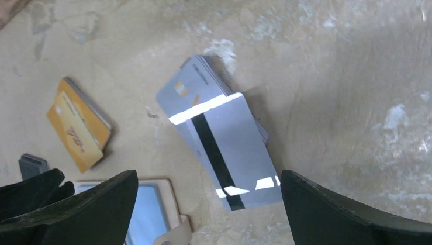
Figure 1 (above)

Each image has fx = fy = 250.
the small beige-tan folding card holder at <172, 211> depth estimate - 25.1 centimetres.
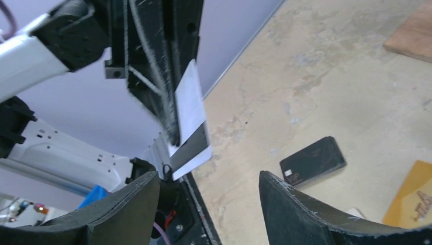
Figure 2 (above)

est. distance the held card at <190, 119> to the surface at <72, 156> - 38.0 centimetres.
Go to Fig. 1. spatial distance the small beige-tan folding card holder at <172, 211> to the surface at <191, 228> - 2.6 centimetres.
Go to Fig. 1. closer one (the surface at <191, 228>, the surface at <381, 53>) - The surface at <381, 53>.
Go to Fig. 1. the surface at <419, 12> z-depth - 14.0 centimetres.
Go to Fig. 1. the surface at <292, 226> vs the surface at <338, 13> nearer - The surface at <292, 226>.
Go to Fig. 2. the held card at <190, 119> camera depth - 14.7 centimetres.
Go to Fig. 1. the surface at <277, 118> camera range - 18.7 centimetres.
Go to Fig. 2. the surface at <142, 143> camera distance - 83.1 centimetres.
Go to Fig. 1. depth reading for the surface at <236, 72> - 19.4 centimetres.
